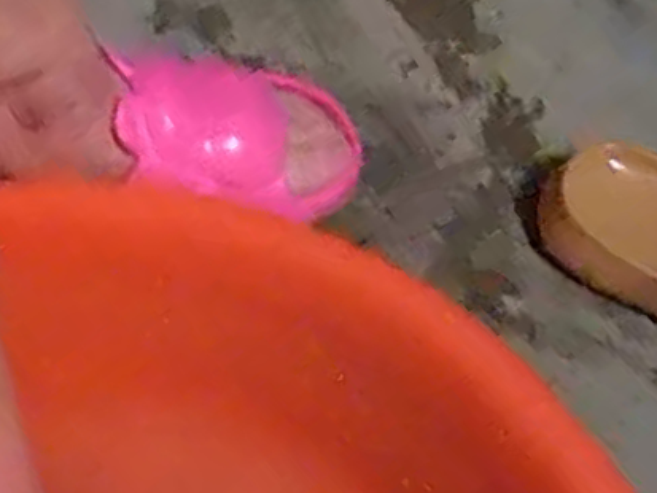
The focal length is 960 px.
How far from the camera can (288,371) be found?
0.402 metres

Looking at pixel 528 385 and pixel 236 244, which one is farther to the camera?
pixel 236 244

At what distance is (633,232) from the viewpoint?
1.763 feet

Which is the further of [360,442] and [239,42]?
[239,42]

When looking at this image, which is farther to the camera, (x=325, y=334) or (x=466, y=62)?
(x=466, y=62)

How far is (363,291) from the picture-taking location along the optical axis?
1.263 ft

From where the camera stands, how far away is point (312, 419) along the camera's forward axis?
0.400 meters

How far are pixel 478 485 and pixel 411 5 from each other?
0.407 meters

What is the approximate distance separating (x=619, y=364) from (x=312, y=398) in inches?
8.69

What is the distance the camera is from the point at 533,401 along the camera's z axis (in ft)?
1.191

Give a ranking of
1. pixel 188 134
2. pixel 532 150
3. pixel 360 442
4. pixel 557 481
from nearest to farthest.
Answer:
1. pixel 557 481
2. pixel 360 442
3. pixel 188 134
4. pixel 532 150

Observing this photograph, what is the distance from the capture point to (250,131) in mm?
550

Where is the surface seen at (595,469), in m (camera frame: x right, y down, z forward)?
(0.099, 0.083, 0.350)

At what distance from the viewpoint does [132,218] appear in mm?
413

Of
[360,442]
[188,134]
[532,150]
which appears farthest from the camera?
[532,150]

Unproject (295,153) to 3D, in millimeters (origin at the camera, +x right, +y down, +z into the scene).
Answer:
(-19, -53, 558)

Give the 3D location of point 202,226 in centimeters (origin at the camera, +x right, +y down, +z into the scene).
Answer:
(-5.3, -0.8, 40.6)

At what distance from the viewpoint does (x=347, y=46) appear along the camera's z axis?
26.11 inches

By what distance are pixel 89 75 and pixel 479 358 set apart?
261 millimetres

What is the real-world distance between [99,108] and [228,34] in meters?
0.177

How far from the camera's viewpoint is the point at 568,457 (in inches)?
13.93

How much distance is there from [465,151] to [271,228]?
0.808 feet

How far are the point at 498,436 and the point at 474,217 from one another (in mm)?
241
